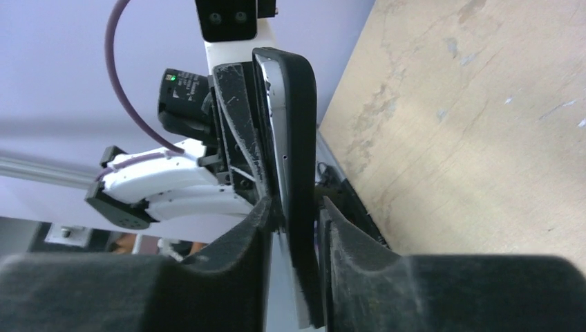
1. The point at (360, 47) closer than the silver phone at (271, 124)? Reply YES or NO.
NO
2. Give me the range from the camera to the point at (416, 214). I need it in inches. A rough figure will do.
The point at (416, 214) sits about 15in away.
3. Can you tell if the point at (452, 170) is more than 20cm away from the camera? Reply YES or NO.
YES
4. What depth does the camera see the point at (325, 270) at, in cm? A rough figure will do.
It's 11cm away.
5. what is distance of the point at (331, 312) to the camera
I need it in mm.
Depth: 90mm.
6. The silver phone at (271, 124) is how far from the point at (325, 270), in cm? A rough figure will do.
Estimated: 6cm.
